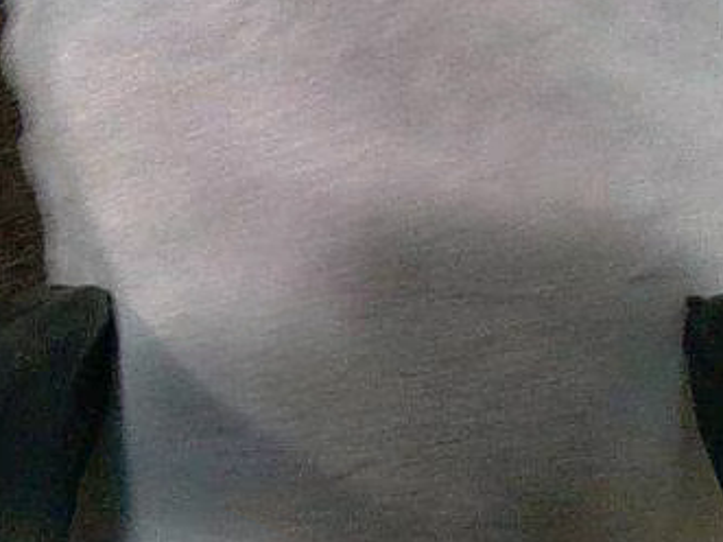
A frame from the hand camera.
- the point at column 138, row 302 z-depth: 10.0 cm
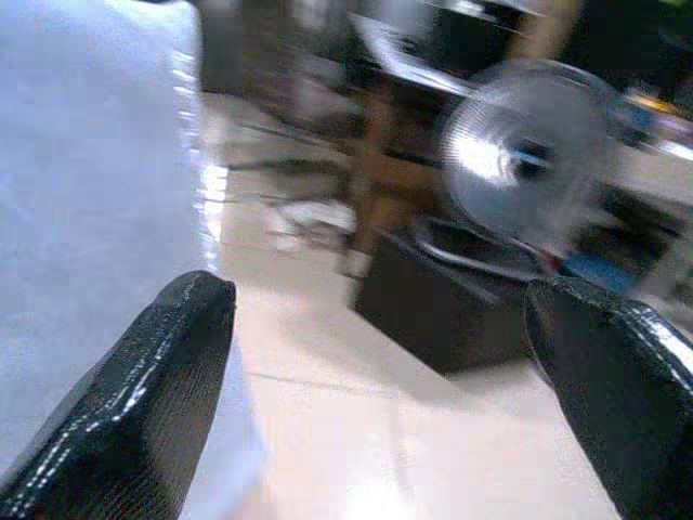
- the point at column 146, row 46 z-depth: 25.9 cm
